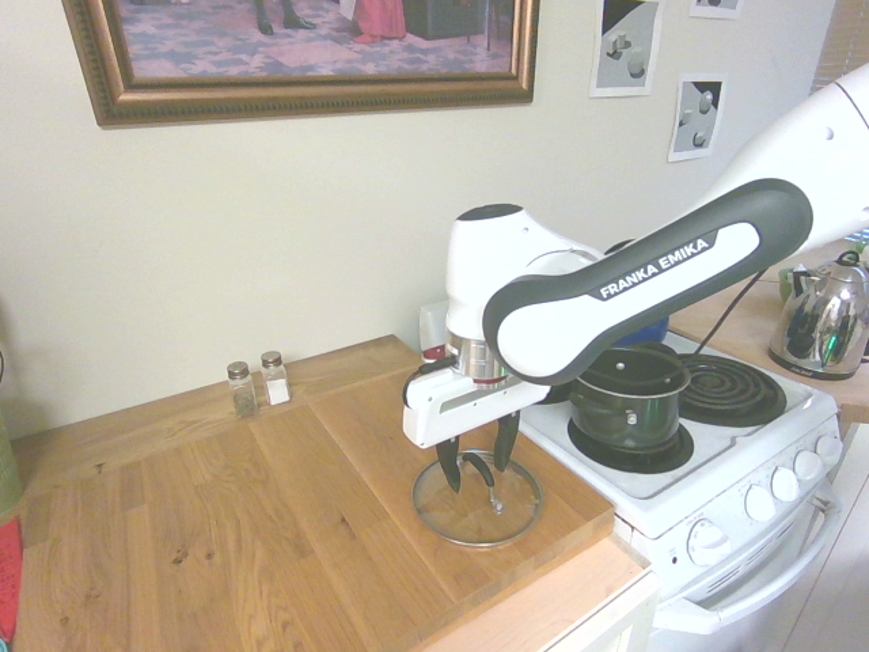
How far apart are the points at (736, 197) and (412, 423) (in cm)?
37.3
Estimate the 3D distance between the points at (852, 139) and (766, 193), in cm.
6.6
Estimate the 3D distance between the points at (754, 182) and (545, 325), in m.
0.18
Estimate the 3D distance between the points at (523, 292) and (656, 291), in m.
0.10
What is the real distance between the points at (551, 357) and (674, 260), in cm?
11.8
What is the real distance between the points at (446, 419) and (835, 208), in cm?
39.4
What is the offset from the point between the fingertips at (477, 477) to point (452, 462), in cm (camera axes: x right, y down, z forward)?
-3.3, -3.3, -5.3
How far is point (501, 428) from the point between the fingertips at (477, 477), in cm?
7.2
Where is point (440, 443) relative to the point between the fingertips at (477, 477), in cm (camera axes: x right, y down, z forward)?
-4.8, -5.5, -5.4
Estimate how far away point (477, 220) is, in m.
0.53
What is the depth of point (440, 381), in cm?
58.7
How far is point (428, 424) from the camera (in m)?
0.59
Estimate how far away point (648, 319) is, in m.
0.42
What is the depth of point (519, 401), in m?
0.66
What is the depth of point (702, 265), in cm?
39.2
